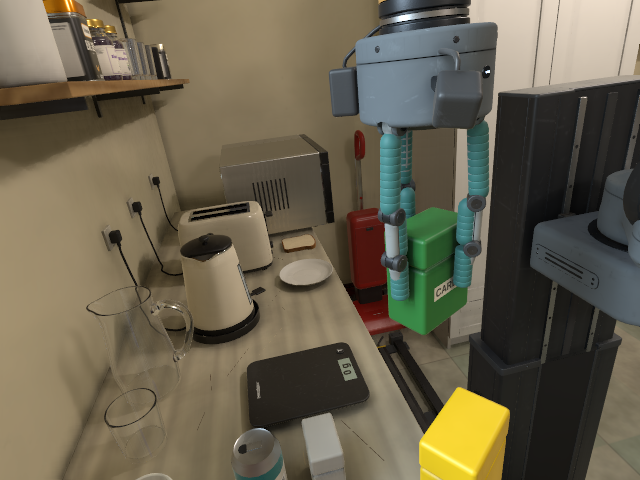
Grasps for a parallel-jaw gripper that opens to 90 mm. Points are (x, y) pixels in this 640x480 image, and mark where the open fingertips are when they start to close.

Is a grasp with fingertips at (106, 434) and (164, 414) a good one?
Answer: Yes

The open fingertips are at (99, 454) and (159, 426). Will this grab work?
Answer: No

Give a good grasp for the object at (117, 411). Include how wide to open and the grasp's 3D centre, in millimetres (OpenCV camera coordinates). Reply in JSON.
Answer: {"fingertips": [[107, 435], [163, 405]], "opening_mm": 90, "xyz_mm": [-306, 300, 651]}

